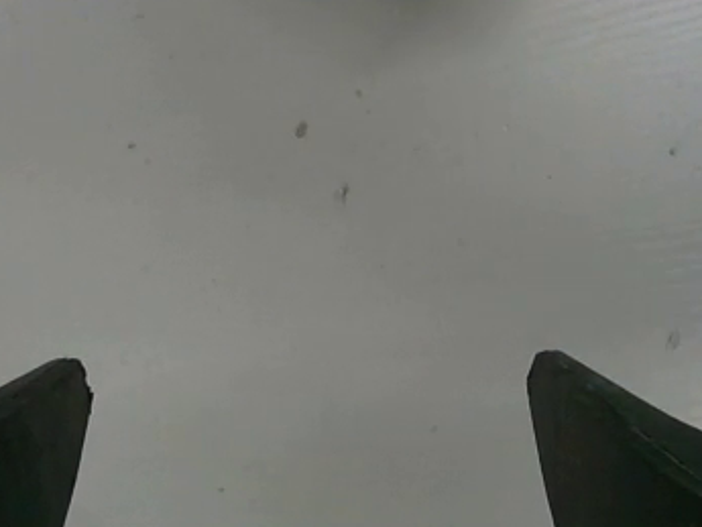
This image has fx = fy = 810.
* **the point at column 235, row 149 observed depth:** 30 centimeters
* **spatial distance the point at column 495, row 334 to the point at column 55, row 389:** 17 centimeters
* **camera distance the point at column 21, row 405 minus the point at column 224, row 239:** -18 centimeters
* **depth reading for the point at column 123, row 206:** 31 centimeters
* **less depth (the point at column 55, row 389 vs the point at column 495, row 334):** The point at column 55, row 389
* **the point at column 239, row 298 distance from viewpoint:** 30 centimeters
